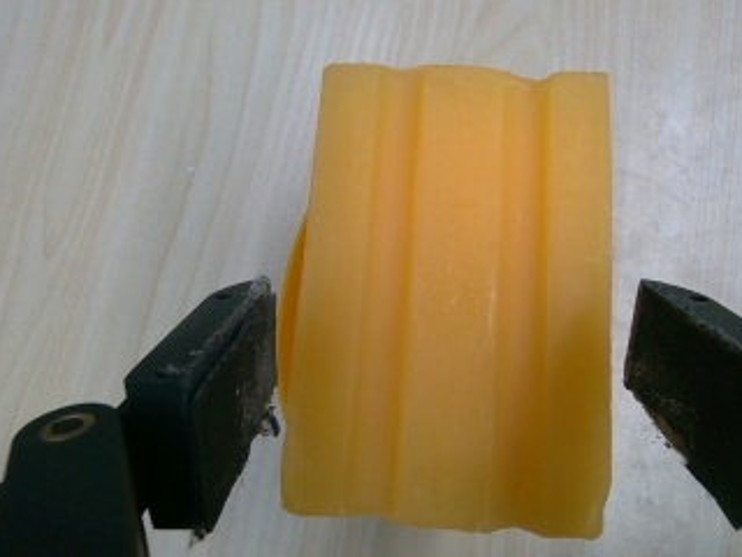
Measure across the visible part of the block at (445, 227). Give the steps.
Actual size: about 10.7 cm
Endpoints: (445, 66), (445, 527)
Size in the image = 527 - 66 = 461 px
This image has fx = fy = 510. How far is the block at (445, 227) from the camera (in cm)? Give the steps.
Distance from the camera = focal length * actual size / size in the image = 510 * 10.7 / 461 = 11.8 cm
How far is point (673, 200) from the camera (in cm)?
20.2
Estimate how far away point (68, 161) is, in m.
0.22
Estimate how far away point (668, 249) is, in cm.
19.9
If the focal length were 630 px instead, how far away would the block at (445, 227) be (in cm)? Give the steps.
Distance from the camera = focal length * actual size / size in the image = 630 * 10.7 / 461 = 14.6 cm
